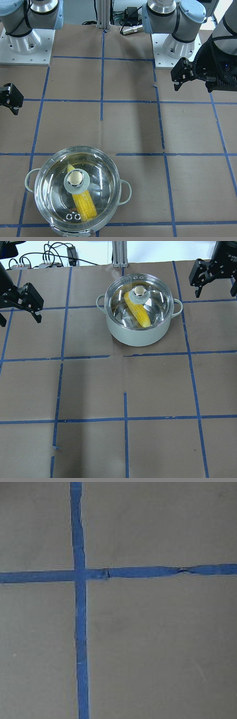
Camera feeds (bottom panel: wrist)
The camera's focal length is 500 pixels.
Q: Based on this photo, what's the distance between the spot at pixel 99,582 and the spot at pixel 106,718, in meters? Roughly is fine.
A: 0.13
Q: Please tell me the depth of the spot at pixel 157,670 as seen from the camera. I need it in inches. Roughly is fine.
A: 19
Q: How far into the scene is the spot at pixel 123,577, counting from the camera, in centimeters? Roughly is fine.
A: 45
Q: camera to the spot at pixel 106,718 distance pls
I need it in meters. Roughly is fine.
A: 0.48
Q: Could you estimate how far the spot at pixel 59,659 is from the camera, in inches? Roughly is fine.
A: 18
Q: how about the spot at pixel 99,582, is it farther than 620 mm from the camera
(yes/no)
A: no
